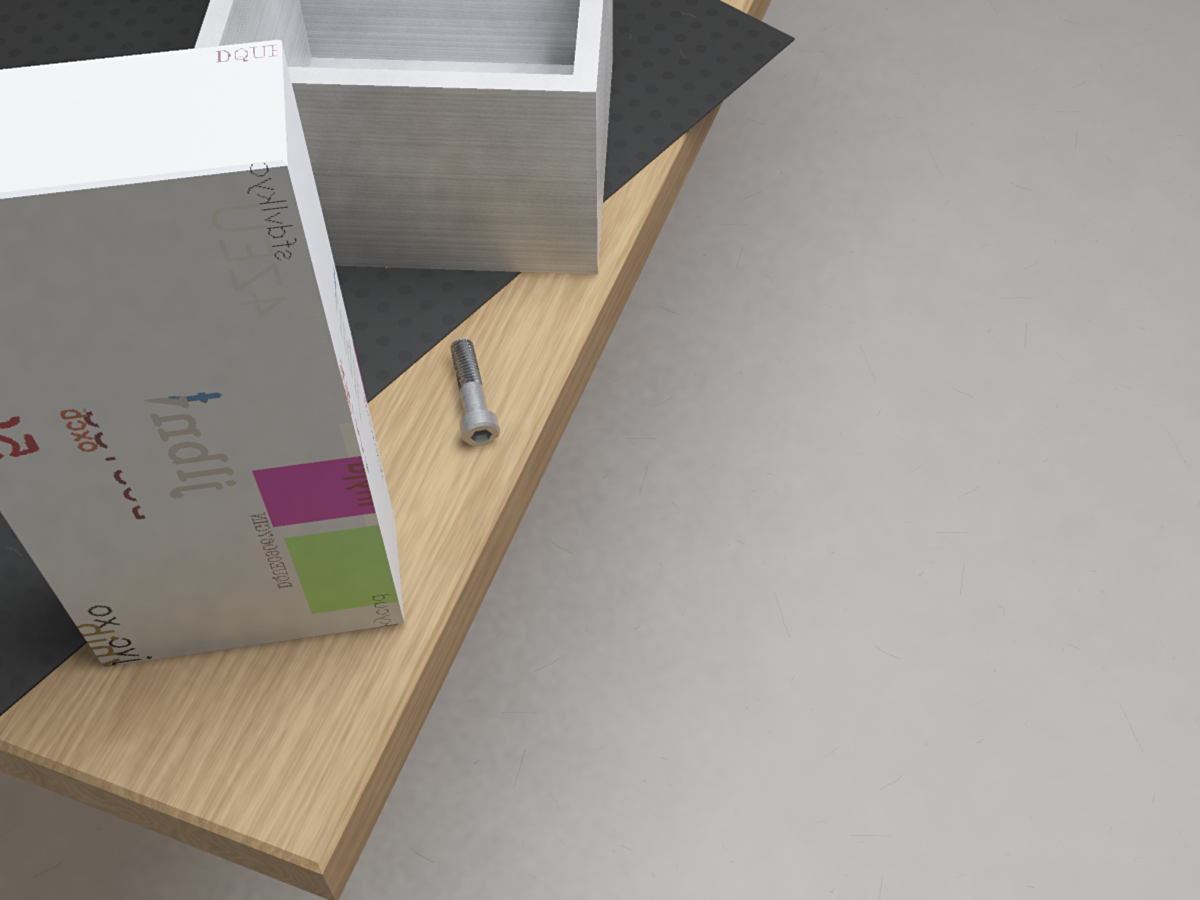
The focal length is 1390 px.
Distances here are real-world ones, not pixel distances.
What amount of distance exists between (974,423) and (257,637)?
92.3 centimetres

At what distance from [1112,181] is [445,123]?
43.96 inches

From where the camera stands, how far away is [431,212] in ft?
1.542

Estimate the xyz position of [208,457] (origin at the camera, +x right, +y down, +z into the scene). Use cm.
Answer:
(-9.3, 0.2, 33.1)

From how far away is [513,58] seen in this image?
550 millimetres

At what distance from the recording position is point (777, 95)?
1.465 m

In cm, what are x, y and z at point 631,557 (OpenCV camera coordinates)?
(2.6, 8.8, 114.2)

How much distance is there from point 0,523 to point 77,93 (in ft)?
0.667

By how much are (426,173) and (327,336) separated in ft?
0.545

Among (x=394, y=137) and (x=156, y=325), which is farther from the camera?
(x=394, y=137)

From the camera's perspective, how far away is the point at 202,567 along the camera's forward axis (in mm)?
369

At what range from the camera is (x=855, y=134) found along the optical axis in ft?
4.693

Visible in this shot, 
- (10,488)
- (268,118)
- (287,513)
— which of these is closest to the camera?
(268,118)

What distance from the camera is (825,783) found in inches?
40.54

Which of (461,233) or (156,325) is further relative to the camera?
(461,233)

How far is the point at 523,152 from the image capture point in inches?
17.55

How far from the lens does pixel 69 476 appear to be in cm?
32.8

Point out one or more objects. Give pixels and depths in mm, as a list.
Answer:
- box (182, 361): 302 mm
- bin (446, 131): 440 mm
